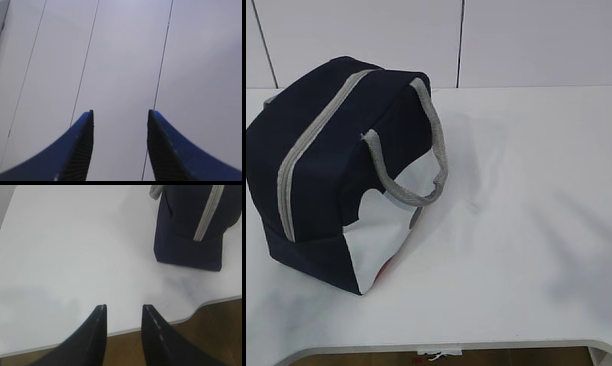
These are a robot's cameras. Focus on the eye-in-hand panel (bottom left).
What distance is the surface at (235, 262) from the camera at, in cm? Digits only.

41.4

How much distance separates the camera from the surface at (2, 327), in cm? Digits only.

36.1

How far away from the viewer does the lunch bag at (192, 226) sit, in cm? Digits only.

31.2

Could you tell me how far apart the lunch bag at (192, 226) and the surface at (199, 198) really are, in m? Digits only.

0.049

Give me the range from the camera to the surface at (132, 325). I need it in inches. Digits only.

13.6

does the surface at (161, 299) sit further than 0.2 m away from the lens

yes

